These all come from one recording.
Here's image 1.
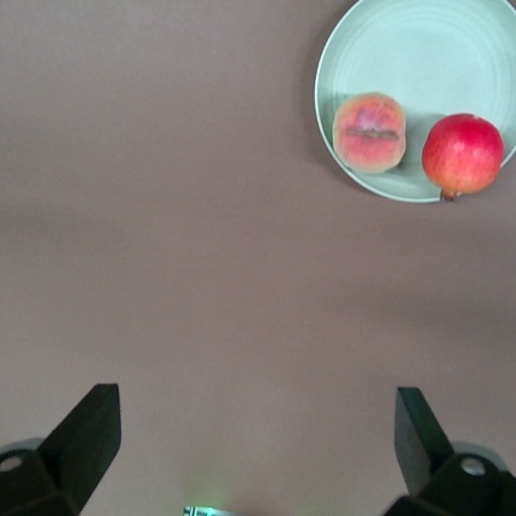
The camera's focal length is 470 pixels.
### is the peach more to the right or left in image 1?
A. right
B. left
A

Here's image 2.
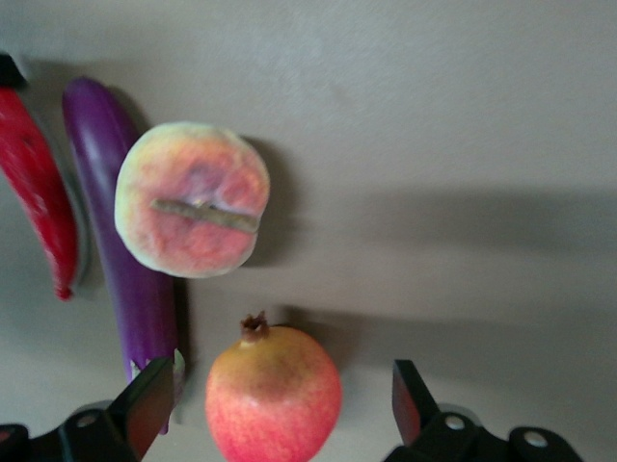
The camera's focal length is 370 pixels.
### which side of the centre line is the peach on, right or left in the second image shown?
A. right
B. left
B

